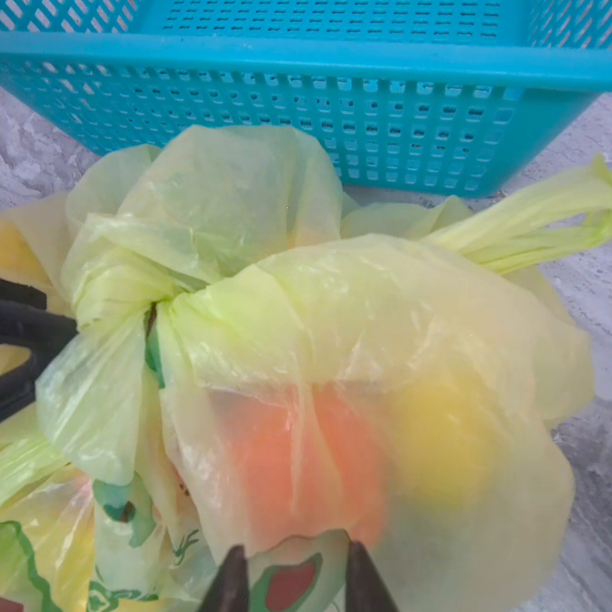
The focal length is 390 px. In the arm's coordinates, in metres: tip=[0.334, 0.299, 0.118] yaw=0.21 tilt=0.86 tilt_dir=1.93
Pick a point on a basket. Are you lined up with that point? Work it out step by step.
Basket: pixel (214, 54)
Going straight down, the gripper lands at: (326, 536)
Error right in the picture ≈ -0.026 m
Error up in the picture ≈ 0.160 m
Picture right, in the arm's axes = (cos(yaw), sin(yaw)) = (cos(0.21), sin(0.21)) = (0.978, 0.208)
Picture up, in the arm's axes = (-sin(yaw), cos(yaw)) = (-0.208, 0.978)
Move = error right × picture right + error up × picture up = -0.026 × (0.978, 0.208) + 0.160 × (-0.208, 0.978) = (-0.059, 0.151) m
Target = tip + move = (0.334, 0.299) + (-0.059, 0.151) = (0.275, 0.450) m
Distance to move = √((-0.059)² + 0.151²) = 0.162 m
Lined up (within 0.02 m)? 0.162 ≥ 0.02, so no
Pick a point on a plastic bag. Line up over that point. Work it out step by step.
Plastic bag: pixel (322, 368)
Going straight down, the gripper lands at: (326, 536)
Error right in the picture ≈ 0.011 m
Error up in the picture ≈ 0.045 m
Picture right, in the arm's axes = (cos(yaw), sin(yaw)) = (cos(0.21), sin(0.21)) = (0.978, 0.208)
Picture up, in the arm's axes = (-sin(yaw), cos(yaw)) = (-0.208, 0.978)
Move = error right × picture right + error up × picture up = 0.011 × (0.978, 0.208) + 0.045 × (-0.208, 0.978) = (0.001, 0.046) m
Target = tip + move = (0.334, 0.299) + (0.001, 0.046) = (0.335, 0.345) m
Distance to move = √(0.001² + 0.046²) = 0.046 m
Lined up already (within 0.02 m)? 0.046 ≥ 0.02, so no
